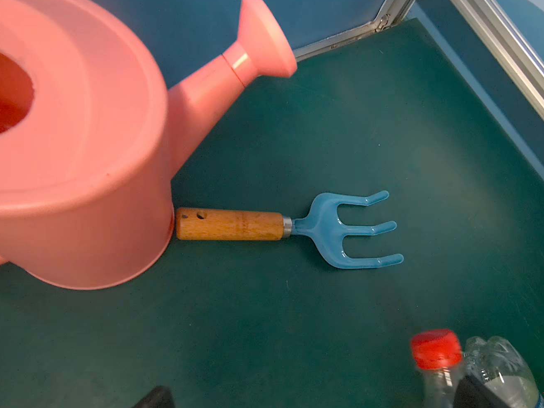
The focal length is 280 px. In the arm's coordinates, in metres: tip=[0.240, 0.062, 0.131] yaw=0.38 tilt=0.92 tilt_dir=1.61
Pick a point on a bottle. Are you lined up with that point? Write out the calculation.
Bottle: pixel (495, 362)
Spot straight below the gripper: (238, 372)
Error right in the picture ≈ 0.203 m
Error up in the picture ≈ 0.002 m
Picture right, in the arm's axes = (cos(yaw), sin(yaw)) = (cos(0.38), sin(0.38)) = (0.929, 0.371)
Picture up, in the arm's axes = (-sin(yaw), cos(yaw)) = (-0.371, 0.929)
Move = error right · picture right + error up · picture up = 0.203 · (0.929, 0.371) + 0.002 · (-0.371, 0.929) = (0.188, 0.077) m
New position = tip + move = (0.240, 0.062) + (0.188, 0.077) = (0.428, 0.139) m
Length of the move = √(0.188² + 0.077²) = 0.203 m
Lined up (within 0.02 m)? 0.203 ≥ 0.02, so no
